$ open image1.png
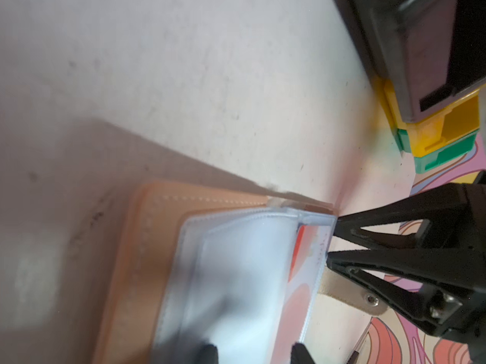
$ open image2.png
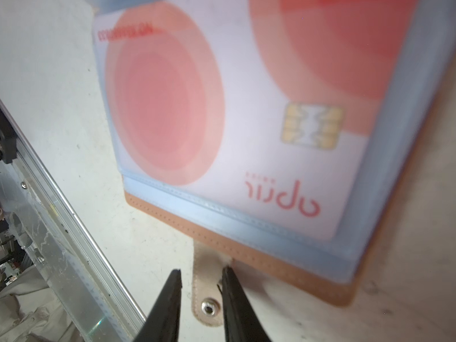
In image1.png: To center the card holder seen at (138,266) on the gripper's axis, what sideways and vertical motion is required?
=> Left 2.7 cm, up 5.0 cm
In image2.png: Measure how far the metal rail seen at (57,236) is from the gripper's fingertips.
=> Approx. 24.9 cm
